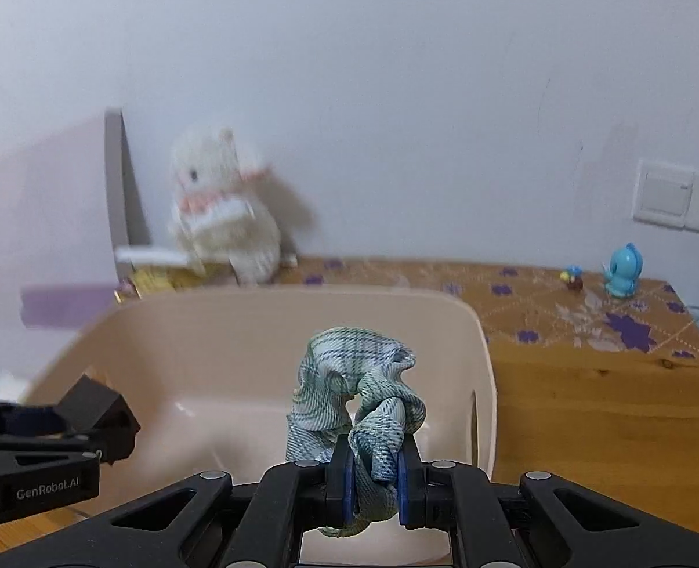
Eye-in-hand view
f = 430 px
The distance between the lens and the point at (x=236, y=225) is 540 mm.
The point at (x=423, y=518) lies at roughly 86 mm from the camera.
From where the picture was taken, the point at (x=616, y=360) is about 383 mm away.
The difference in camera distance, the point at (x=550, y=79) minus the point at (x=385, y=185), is -126 mm.
